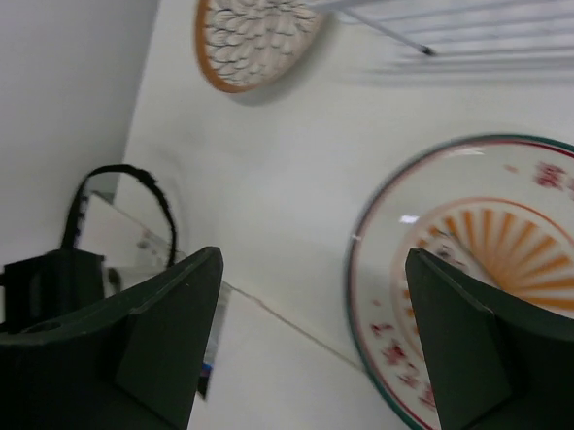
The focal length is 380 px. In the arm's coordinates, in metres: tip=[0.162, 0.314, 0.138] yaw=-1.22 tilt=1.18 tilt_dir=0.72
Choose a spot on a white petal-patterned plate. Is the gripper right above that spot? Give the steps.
White petal-patterned plate: at (251, 2)
Spot straight below the gripper: (454, 262)
Gap right in the image ≈ -0.201 m
Gap up in the image ≈ 0.292 m
Image right, in the arm's axes = (cos(yaw), sin(yaw)) = (cos(-1.22), sin(-1.22)) = (0.344, -0.939)
Image up, in the arm's axes = (-sin(yaw), cos(yaw)) = (0.939, 0.344)
Move = gap right * image right + gap up * image up = -0.201 * (0.344, -0.939) + 0.292 * (0.939, 0.344) = (0.205, 0.289) m
New position = tip + move = (0.162, 0.314) + (0.205, 0.289) = (0.367, 0.603) m
Distance to move = sqrt(0.205^2 + 0.289^2) = 0.354 m
Lined up (within 0.02 m)? 0.354 >= 0.02, so no
